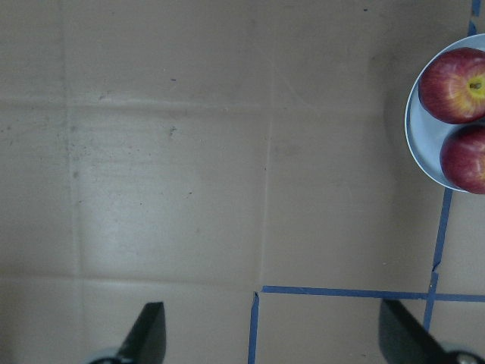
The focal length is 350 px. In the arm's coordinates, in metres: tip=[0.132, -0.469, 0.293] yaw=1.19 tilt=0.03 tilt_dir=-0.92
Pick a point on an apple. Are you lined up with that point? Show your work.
Apple: pixel (452, 83)
Spot straight below the gripper: (258, 198)
Offset right in the image ≈ 0.198 m
Offset up in the image ≈ 0.128 m
Image right, in the arm's axes = (cos(yaw), sin(yaw)) = (cos(1.19), sin(1.19)) = (0.372, 0.928)
Image up, in the arm's axes = (-sin(yaw), cos(yaw)) = (-0.928, 0.372)
Move = offset right × image right + offset up × image up = 0.198 × (0.372, 0.928) + 0.128 × (-0.928, 0.372) = (-0.045, 0.231) m
Goal = tip + move = (0.132, -0.469) + (-0.045, 0.231) = (0.087, -0.238) m
Distance to move = √((-0.045)² + 0.231²) = 0.235 m
Lined up (within 0.02 m)? 0.235 ≥ 0.02, so no
